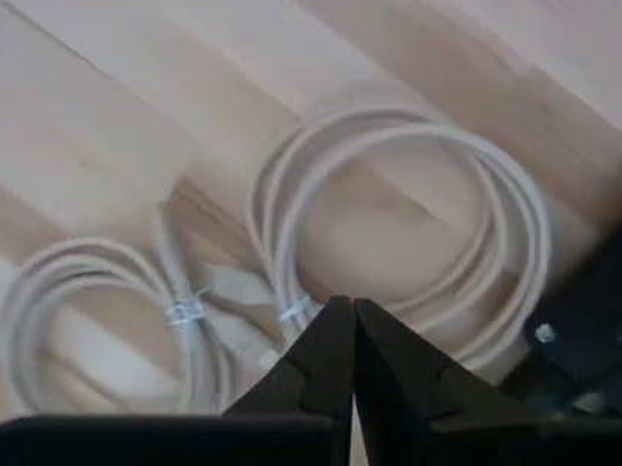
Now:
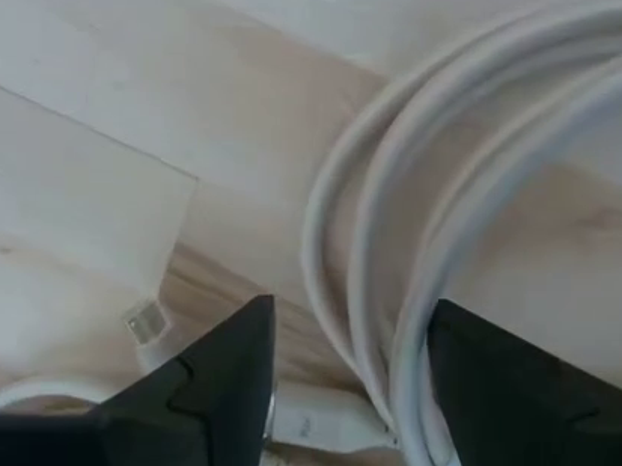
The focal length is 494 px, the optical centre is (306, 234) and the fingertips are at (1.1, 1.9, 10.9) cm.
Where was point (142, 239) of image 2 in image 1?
[164, 170]
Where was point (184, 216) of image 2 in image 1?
[186, 164]
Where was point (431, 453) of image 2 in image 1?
[289, 302]
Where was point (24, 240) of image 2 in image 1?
[97, 159]
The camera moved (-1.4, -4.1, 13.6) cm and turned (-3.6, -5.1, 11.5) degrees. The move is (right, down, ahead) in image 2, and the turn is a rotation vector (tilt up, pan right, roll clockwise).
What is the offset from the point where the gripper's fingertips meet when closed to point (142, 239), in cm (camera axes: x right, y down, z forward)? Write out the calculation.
Same point in image 1: (164, 170)
Lens distortion: small
Corrected for the turn = (164, 170) rotated by (3.6, 5.1, -11.5) degrees = (197, 165)
Parallax in y = 165 - 239 = -74 px
Pixels from centre = 165 - 234 = -69 px
Depth = (focal length × move down - pixels from centre × move ahead) / parallax = (494 × (-4.1) - (-69) × 13.6) / (-74) = (-2025.4 - (-938.4)) / (-74) = -1087 / (-74) = 14.7 cm
Right of the camera = (x - centre x) × depth / focal length = (142 - 306) × 14.7 / 494 = -4.9 cm
Down from the camera = (y - centre y) × depth / focal length = (239 - 234) × 14.7 / 494 = 0.1 cm
Offset = (right, down, depth) - fingertips = (-4.9, 0.1, 14.7) - (1.1, 1.9, 10.9) = (-6.0, -1.8, 3.8) cm
Is that point where the fingertips would close? no
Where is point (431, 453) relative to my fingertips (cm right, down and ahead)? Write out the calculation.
Same point in image 1: (289, 302)
Lens distortion: small
Corrected for the turn = (289, 302) rotated by (3.6, 5.1, -11.5) degrees = (343, 269)
Parallax in y = 269 - 453 = -184 px
Pixels from centre = 269 - 234 = 35 px
Depth = (focal length × move down - pixels from centre × move ahead) / parallax = (494 × (-4.1) - 35 × 13.6) / (-184) = (-2025.4 - 476) / (-184) = -2501.4 / (-184) = 13.6 cm
Right of the camera = (x - centre x) × depth / focal length = (431 - 306) × 13.6 / 494 = 3.4 cm
Down from the camera = (y - centre y) × depth / focal length = (453 - 234) × 13.6 / 494 = 6.0 cm
Offset = (right, down, depth) - fingertips = (3.4, 6.0, 13.6) - (1.1, 1.9, 10.9) = (2.3, 4.1, 2.7) cm
Is that point where the fingertips would close? no
